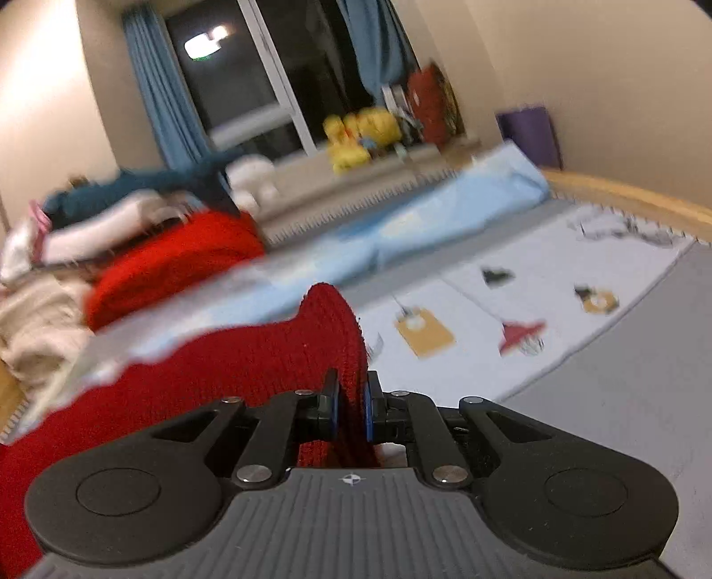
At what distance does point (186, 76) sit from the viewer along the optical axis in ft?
5.67

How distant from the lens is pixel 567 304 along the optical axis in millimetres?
423

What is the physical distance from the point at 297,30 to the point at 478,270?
2.24 metres

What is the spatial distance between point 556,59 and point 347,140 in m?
1.02

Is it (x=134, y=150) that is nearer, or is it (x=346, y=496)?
(x=346, y=496)

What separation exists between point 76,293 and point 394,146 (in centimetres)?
146.9

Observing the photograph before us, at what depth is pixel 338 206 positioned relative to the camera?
4.526 feet

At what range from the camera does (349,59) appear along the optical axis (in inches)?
72.78

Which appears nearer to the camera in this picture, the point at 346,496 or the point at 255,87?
the point at 346,496

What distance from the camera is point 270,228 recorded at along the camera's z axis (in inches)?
52.45

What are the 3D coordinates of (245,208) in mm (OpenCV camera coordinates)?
(-446, -372, 1295)

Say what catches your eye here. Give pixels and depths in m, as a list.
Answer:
- patterned white mat (512, 285): 0.520 m
- light blue cloth (423, 223): 0.823 m

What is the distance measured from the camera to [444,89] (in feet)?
4.07

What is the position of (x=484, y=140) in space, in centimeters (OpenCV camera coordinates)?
(61.7, -73.3, 134.2)

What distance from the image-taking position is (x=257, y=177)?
1345mm

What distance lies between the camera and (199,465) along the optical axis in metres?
0.06

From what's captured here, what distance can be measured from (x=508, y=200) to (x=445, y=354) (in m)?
0.56
